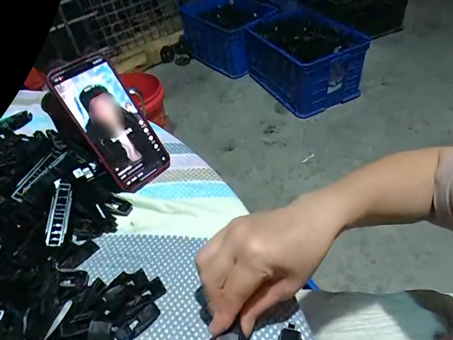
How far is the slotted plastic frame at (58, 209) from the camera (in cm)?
35.9
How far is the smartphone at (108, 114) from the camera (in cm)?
39.7
